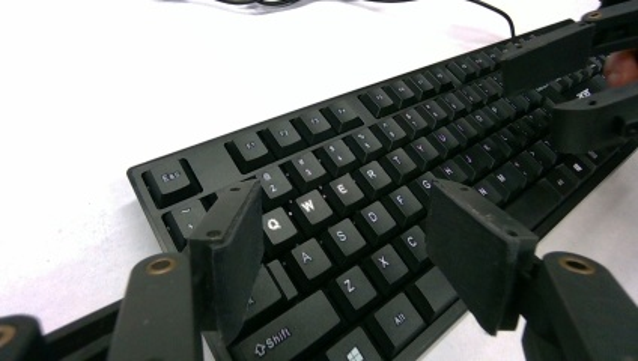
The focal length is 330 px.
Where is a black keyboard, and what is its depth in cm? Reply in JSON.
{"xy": [352, 301], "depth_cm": 12.8}
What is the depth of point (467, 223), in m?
0.084
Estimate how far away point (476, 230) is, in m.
0.080
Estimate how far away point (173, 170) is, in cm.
13.9
